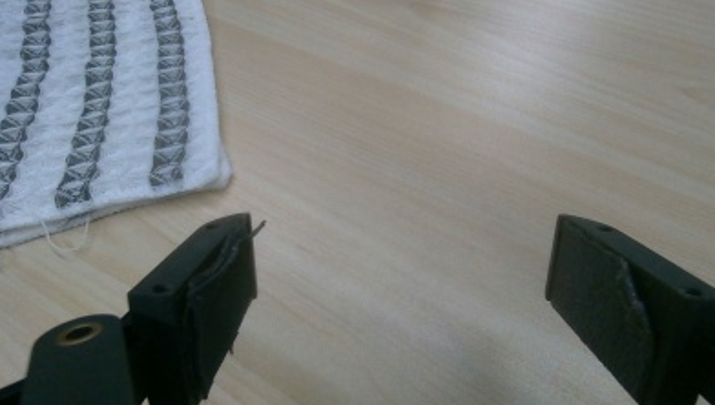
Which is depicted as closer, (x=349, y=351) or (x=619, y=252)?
(x=619, y=252)

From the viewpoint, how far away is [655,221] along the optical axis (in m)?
0.14

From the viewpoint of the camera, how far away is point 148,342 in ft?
0.21

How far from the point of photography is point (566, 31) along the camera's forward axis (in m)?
0.21

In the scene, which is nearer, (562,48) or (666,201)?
(666,201)

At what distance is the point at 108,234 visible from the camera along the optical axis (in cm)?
15.3

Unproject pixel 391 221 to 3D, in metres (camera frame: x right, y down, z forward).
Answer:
(0.013, 0.007, 0.150)

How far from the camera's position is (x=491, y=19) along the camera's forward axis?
21.5 cm

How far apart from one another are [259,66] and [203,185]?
77mm

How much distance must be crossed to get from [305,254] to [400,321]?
4.2cm

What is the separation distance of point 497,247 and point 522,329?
0.097 feet

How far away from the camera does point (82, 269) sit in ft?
0.48

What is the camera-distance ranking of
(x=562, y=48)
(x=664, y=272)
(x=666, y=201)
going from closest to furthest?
(x=664, y=272), (x=666, y=201), (x=562, y=48)

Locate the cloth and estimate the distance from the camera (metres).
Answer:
(97, 90), 0.192 metres

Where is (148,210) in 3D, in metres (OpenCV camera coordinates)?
(-0.083, 0.003, 0.158)

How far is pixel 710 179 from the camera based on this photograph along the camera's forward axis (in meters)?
0.15

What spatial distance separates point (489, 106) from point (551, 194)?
2.00 inches

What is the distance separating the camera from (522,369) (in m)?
0.12
